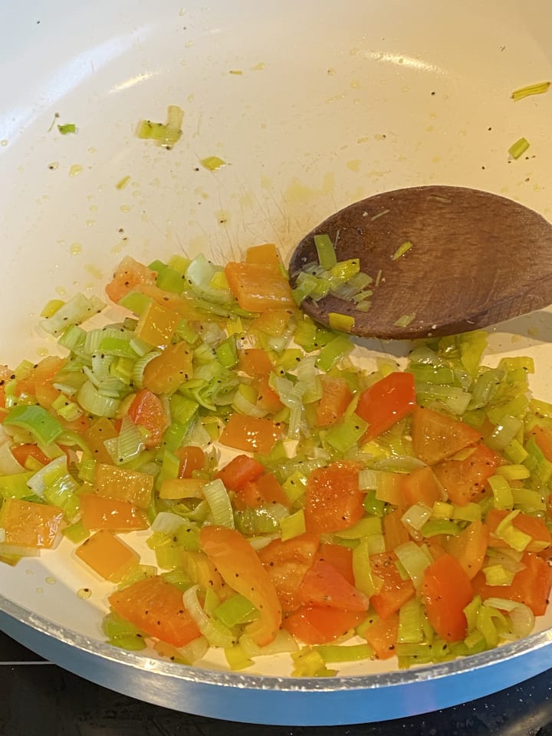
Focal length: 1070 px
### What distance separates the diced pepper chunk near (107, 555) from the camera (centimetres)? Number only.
32.7

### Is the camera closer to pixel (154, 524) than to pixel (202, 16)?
Yes.

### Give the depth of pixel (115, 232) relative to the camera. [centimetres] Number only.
38.4

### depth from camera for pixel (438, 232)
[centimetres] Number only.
36.6

